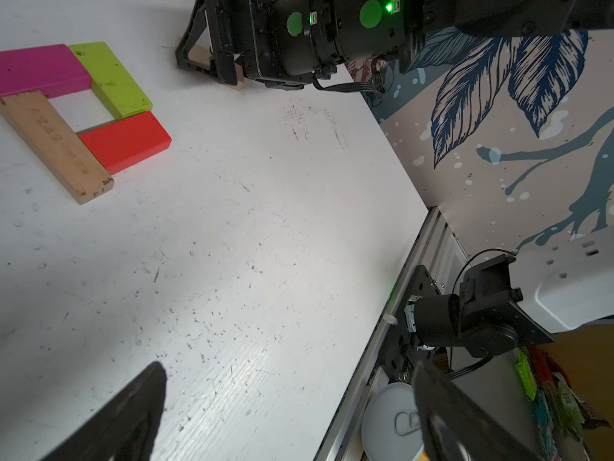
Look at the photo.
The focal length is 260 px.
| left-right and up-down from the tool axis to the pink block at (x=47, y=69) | left by 17.5 centimeters; up by 9.8 centimeters |
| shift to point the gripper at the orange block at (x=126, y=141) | left by 12.8 centimeters; up by 5.1 centimeters |
